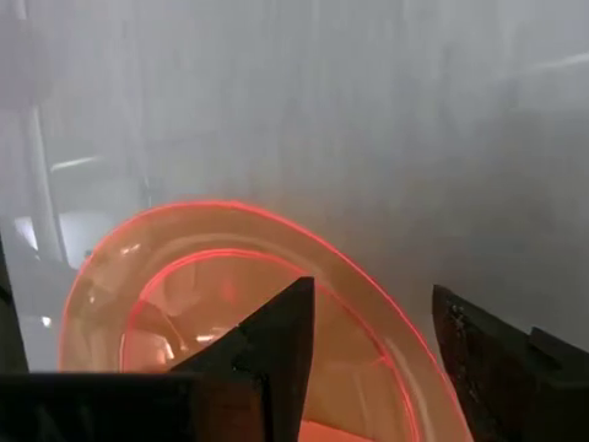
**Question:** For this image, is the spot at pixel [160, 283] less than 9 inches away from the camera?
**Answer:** Yes.

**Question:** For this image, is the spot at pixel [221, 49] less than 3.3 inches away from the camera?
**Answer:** No.

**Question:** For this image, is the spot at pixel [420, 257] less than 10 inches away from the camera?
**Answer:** Yes.

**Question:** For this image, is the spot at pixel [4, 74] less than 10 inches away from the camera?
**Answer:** Yes.

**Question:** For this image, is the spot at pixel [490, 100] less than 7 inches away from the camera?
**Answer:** Yes.

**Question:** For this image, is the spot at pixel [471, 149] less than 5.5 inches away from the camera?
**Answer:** Yes.

